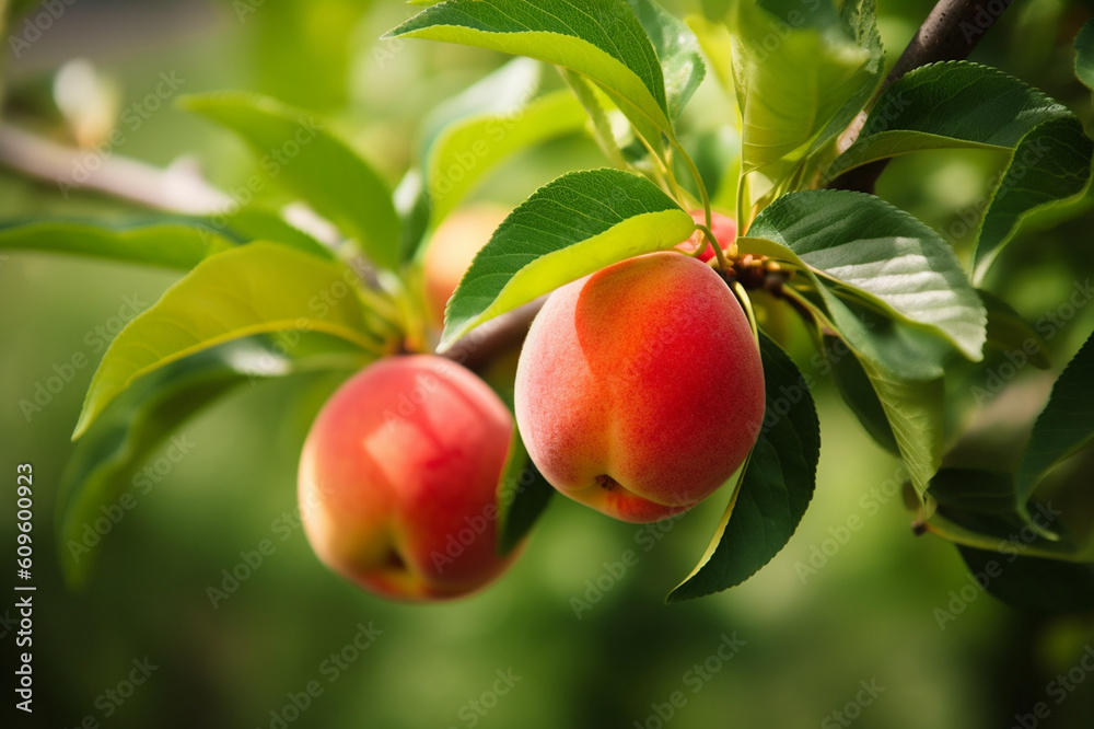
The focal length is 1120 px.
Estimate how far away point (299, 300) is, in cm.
35.7
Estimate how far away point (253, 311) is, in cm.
34.2
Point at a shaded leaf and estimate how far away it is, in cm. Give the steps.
Position in the image: (764, 485)
Edge pixels: (726, 588), (801, 375)
Size in pixels = sqrt((801 - 726)**2 + (588 - 375)**2) = 226 px
Actual size ~ 5.7 cm
Depth = focal length * actual size / size in pixels = 1120 * 5.7 / 226 = 28.2 cm
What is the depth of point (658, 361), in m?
0.254
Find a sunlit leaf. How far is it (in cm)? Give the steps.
Position in the image: (231, 313)
Edge pixels: (91, 381), (351, 274)
Size in pixels = sqrt((351 - 91)**2 + (381 - 274)**2) = 281 px
Actual size ~ 8.4 cm
Depth = focal length * actual size / size in pixels = 1120 * 8.4 / 281 = 33.5 cm
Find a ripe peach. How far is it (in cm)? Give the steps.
Position in the image: (640, 388)
Edge pixels: (603, 510), (679, 254)
Size in pixels = sqrt((679 - 603)**2 + (510 - 254)**2) = 267 px
Actual size ~ 6.2 cm
Depth = focal length * actual size / size in pixels = 1120 * 6.2 / 267 = 26.0 cm
